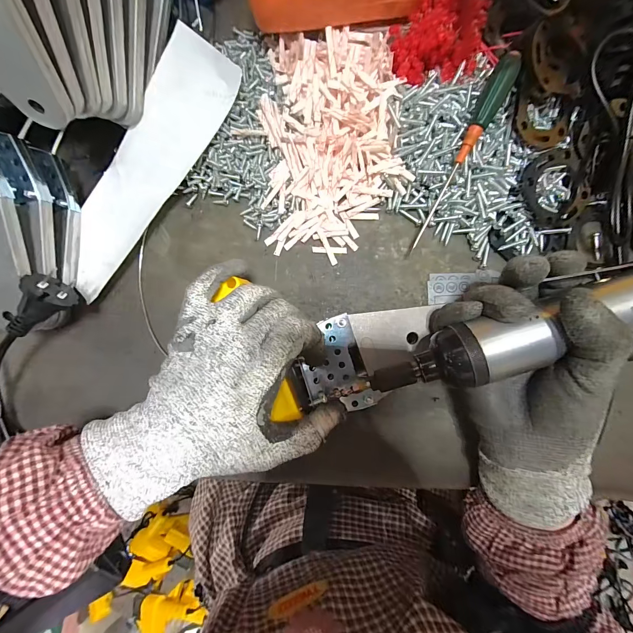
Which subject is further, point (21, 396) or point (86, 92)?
point (21, 396)

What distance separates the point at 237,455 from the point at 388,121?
0.268 meters

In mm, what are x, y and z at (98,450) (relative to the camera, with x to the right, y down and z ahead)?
(-125, 77, 175)

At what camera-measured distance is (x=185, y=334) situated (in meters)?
0.191

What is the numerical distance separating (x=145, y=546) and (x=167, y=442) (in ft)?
3.469

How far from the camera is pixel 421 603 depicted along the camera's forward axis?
21.1cm

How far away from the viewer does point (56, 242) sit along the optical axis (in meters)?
0.240

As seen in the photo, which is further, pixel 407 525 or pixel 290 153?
pixel 407 525

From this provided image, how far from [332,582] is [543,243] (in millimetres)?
323

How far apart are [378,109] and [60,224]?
10.51 inches

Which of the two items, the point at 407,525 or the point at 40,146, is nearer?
the point at 40,146

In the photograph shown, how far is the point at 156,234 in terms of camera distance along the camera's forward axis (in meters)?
0.267

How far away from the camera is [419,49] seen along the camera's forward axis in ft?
0.748

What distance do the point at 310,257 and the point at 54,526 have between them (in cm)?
22.9

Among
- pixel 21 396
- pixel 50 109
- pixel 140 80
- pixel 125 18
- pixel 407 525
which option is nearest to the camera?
pixel 50 109

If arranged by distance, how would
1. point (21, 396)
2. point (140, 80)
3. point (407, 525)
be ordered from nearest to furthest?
point (140, 80), point (21, 396), point (407, 525)

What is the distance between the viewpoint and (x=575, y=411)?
17.3cm

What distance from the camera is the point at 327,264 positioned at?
261 mm

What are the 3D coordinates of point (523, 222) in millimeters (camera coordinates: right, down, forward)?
(169, -77, 250)

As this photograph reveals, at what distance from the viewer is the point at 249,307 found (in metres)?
0.195

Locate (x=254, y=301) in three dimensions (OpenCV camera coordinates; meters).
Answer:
(-0.040, -0.010, 0.196)

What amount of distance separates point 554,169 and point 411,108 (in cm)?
12.3

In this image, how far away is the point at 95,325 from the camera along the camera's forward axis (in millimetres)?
269
